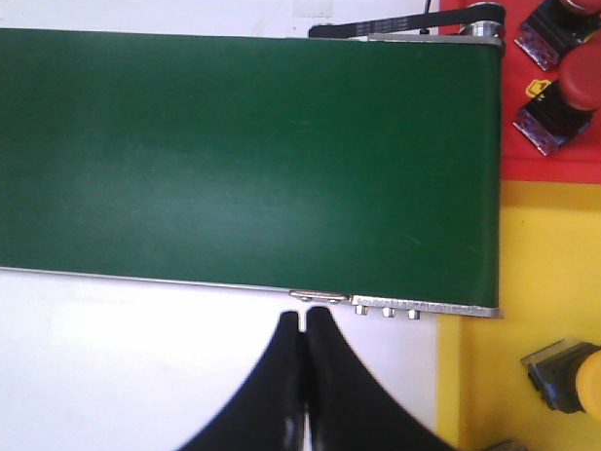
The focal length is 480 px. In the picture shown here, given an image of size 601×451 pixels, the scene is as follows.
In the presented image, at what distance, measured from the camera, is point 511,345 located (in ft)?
1.022

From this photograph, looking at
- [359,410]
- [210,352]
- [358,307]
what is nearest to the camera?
[359,410]

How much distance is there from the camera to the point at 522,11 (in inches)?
13.83

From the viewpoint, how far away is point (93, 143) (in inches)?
11.25

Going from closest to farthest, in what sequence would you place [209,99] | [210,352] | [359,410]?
[359,410] → [209,99] → [210,352]

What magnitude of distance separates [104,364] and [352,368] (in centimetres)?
29.5

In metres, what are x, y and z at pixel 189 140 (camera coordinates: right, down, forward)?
(-0.065, -0.050, 0.281)

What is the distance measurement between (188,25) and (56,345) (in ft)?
0.839

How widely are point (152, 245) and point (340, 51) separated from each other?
0.517 ft

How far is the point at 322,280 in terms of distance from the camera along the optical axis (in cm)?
26.1

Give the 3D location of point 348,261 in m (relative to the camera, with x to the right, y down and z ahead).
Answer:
(0.026, 0.020, 0.262)

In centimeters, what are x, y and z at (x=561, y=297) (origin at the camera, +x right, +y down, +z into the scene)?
(16.9, 4.7, 31.4)

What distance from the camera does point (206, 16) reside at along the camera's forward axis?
37.5cm

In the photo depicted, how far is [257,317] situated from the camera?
331 mm

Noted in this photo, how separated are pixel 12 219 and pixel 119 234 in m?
0.065

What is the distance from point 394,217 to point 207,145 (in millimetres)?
115

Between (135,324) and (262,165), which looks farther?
(135,324)

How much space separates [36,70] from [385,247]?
0.238 metres

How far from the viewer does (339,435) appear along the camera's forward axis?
6.6 cm

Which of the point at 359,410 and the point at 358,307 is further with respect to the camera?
the point at 358,307

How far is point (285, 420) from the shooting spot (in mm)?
70

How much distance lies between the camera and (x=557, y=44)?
31.3 cm

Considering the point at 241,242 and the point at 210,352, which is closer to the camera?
the point at 241,242
